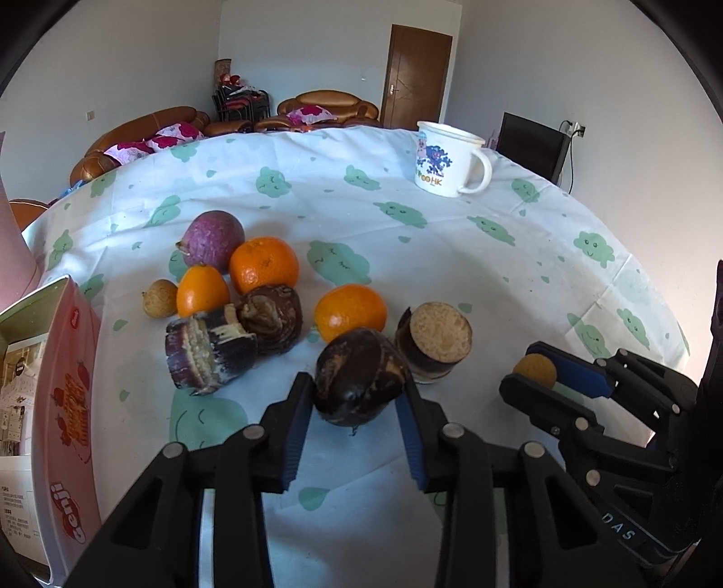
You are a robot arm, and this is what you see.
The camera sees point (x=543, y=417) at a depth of 9.7 cm.
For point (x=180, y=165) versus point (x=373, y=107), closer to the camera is point (x=180, y=165).
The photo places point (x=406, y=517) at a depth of 9.6 cm.
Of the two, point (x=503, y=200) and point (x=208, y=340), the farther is point (x=503, y=200).
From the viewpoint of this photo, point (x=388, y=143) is 38.4 cm away.
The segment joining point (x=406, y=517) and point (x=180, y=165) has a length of 42.3 cm.
